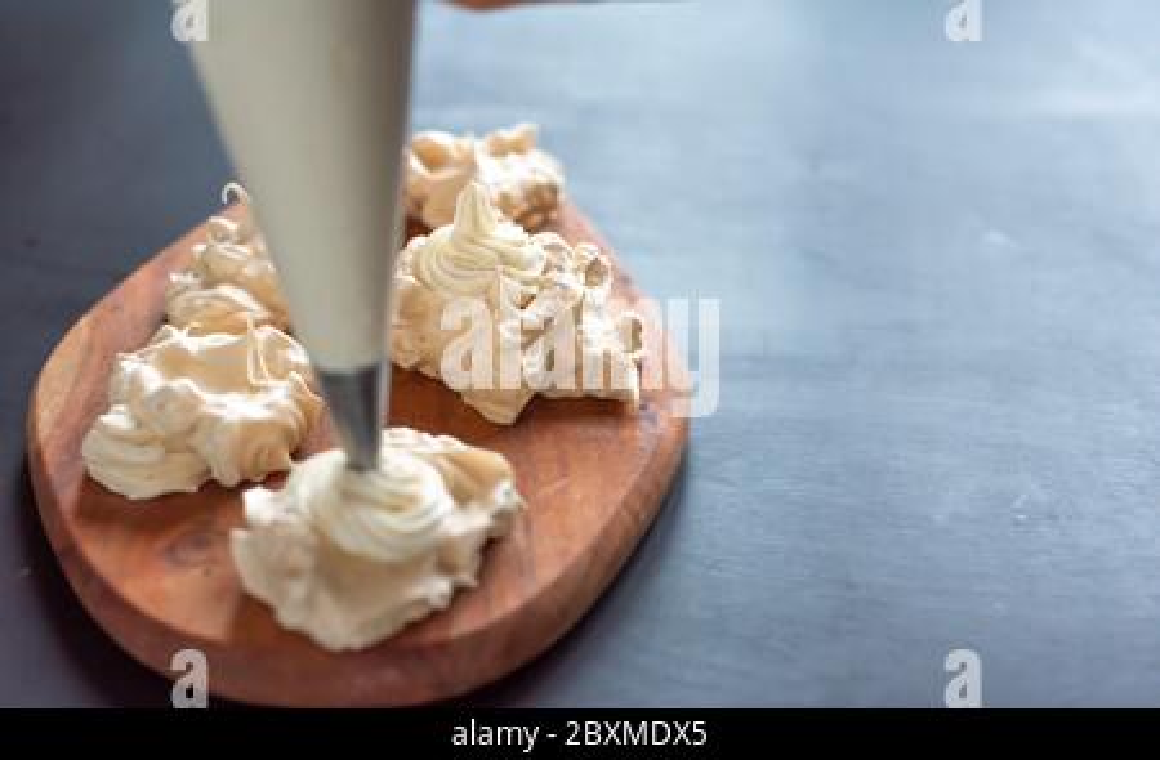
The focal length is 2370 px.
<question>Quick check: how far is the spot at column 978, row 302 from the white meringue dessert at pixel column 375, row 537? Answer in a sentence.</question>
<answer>The distance is about 270mm.</answer>
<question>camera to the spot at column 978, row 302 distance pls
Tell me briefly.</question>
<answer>Maybe 829mm.</answer>
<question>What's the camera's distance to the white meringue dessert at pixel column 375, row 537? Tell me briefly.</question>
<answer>658mm, roughly.</answer>
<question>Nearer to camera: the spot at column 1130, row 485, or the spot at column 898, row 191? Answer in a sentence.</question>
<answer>The closer one is the spot at column 1130, row 485.</answer>
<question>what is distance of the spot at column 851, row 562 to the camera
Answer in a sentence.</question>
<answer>It's roughly 715mm from the lens.</answer>
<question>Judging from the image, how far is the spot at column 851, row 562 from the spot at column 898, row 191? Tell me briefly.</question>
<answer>Around 219mm.</answer>
